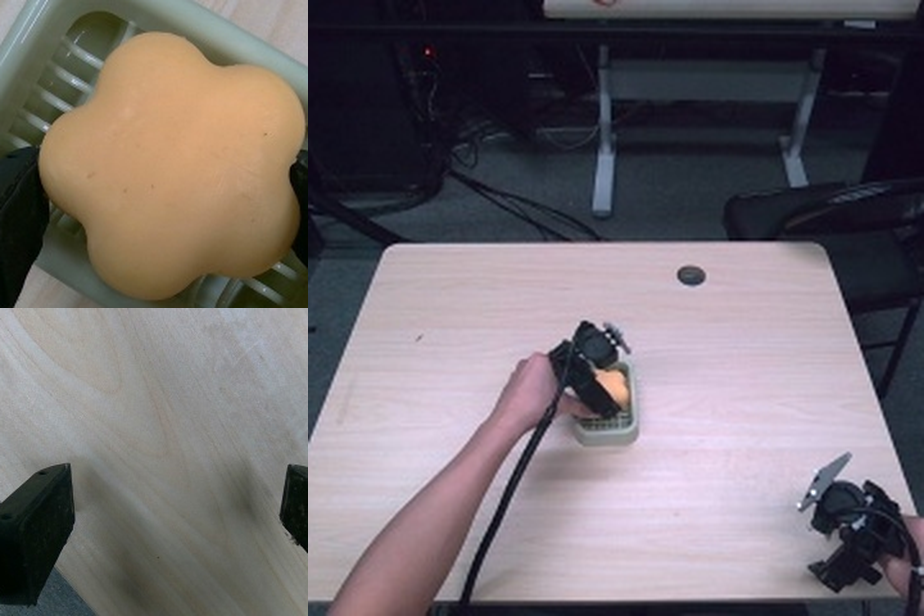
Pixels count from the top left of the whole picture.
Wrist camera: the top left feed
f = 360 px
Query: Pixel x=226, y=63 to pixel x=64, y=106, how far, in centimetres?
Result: Somewhere around 5.3 centimetres.
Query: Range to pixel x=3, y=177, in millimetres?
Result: 79 millimetres or so.
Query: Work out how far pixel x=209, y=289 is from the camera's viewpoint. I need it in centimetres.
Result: That's 12.3 centimetres.
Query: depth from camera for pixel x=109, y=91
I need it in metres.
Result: It's roughly 0.084 metres from the lens.
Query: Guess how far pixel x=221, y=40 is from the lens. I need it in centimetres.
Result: Close to 10.4 centimetres.
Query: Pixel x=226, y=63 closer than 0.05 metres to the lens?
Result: No
